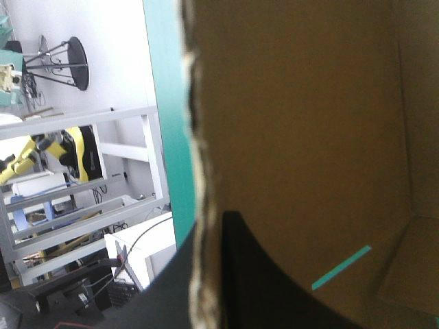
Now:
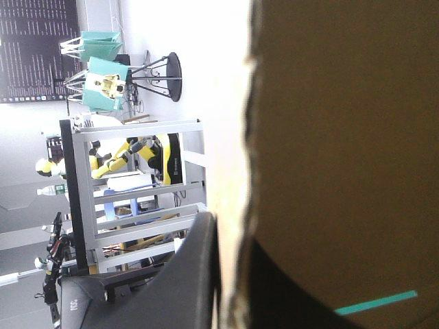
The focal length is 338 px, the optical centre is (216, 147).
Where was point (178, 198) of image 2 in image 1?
[99, 194]
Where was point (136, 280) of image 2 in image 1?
[68, 285]
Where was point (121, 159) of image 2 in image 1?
[28, 159]
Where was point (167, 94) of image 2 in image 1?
[72, 83]
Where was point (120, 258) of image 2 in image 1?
[43, 267]
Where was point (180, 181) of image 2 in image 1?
[99, 176]
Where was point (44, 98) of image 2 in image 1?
out of view
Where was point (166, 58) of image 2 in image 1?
[66, 43]
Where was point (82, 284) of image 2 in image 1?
[7, 300]
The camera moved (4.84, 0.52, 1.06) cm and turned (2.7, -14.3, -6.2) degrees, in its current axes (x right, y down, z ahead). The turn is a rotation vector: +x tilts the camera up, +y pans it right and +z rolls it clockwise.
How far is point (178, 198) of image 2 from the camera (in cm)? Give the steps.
Same point in image 1: (99, 194)
Lens distortion: small
Corrected for the turn = (99, 194) rotated by (-2.7, 14.3, 6.2) degrees = (182, 200)
Shift in x = 182 - 178 = 4 px, too small to triangulate
Depth ~ 382.7 cm
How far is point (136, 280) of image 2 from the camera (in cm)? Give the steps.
Same point in image 1: (68, 285)
Lens distortion: small
Corrected for the turn = (68, 285) rotated by (-2.7, 14.3, 6.2) degrees = (145, 281)
Shift in x = 145 - 136 = 9 px, too small to triangulate
Depth ~ 154.8 cm
